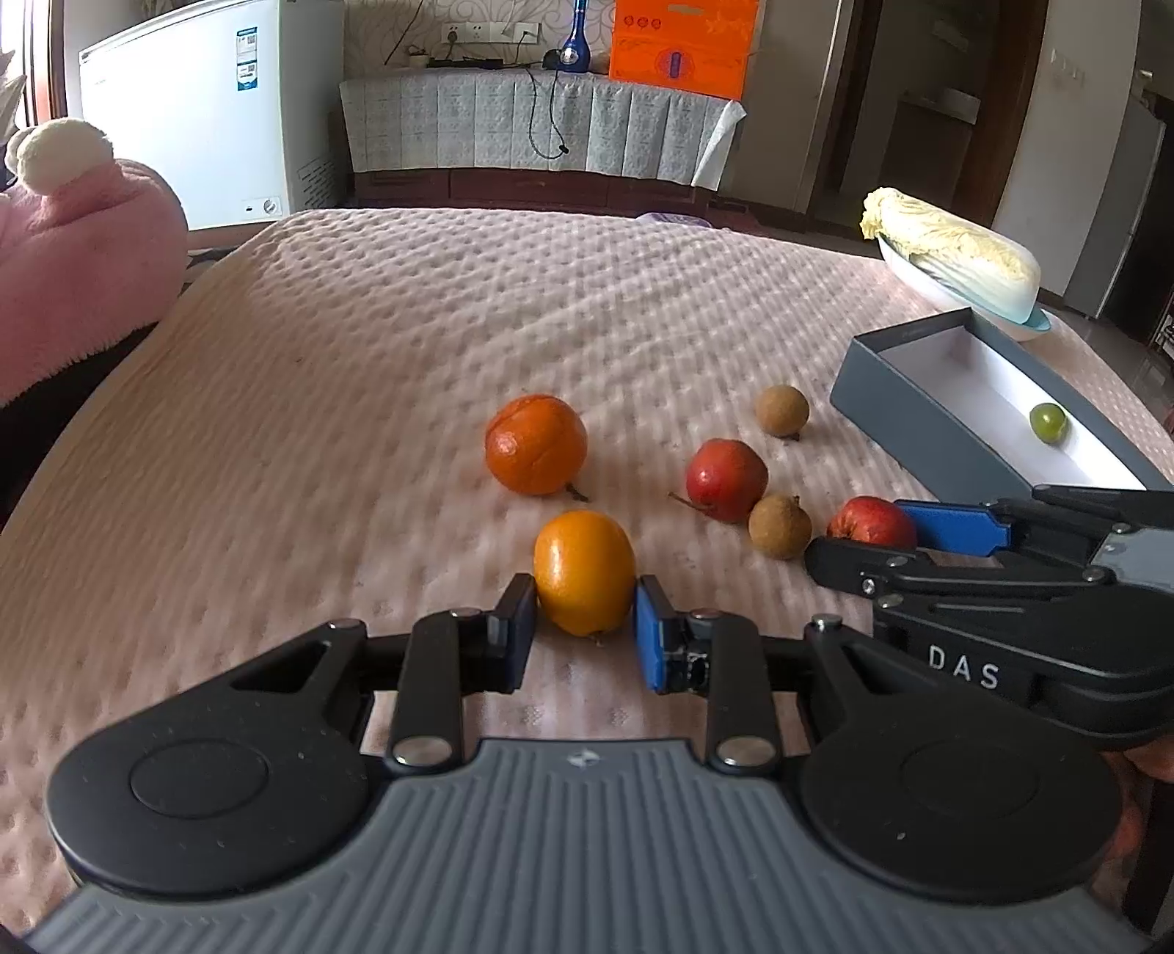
Prompt: Answer right or left: where is the green fruit seen at (1049,422) relative to the yellow fruit seen at (585,561) in the photo?
Response: right

Prompt: The white fridge seen at (221,94) is the target. Which way does the yellow fruit seen at (585,561) have to move in the image to reach it, right or left?
Response: left

Prompt: Answer down or up: on screen, which way is the white fridge seen at (221,94) from the yellow fruit seen at (585,561)?
Response: up

Prompt: In this photo, which way must the green fruit seen at (1049,422) travel vertically to reach the white fridge seen at (221,94): up or down?
Response: up

Prompt: In this wrist-camera image, is the green fruit seen at (1049,422) farther from the camera than the yellow fruit seen at (585,561) or closer to it?
Response: farther

Prompt: In this wrist-camera image, is the white fridge seen at (221,94) farther from the camera than the green fruit seen at (1049,422) or closer to it?
Response: farther

Prompt: Is the measured width of the yellow fruit seen at (585,561) below 4.6 centimeters? (Y/N)
Response: Y

